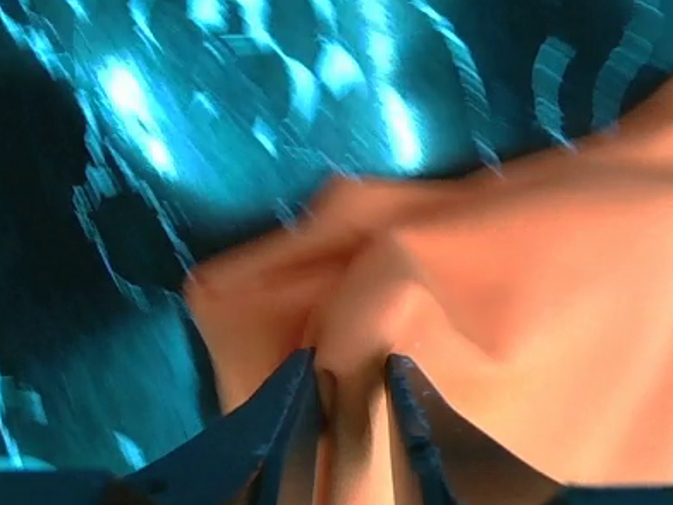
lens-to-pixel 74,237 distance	147 millimetres
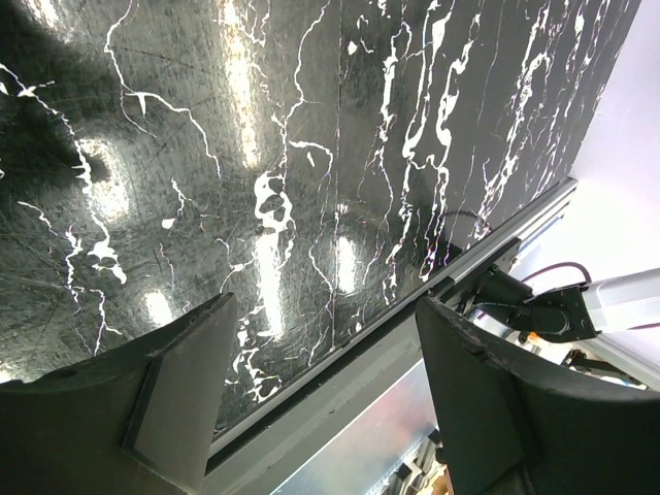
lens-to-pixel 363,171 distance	281 millimetres
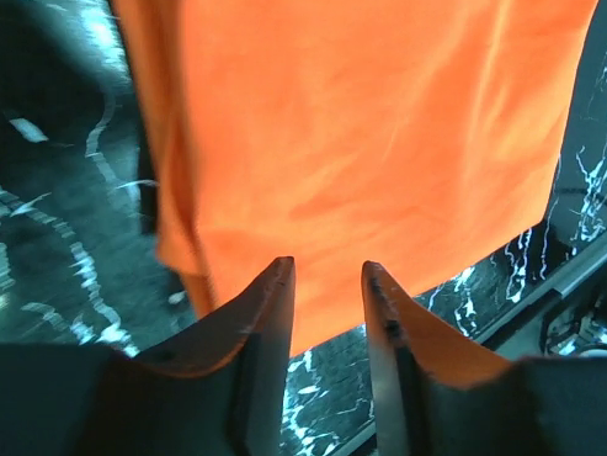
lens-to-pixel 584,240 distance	448 millimetres
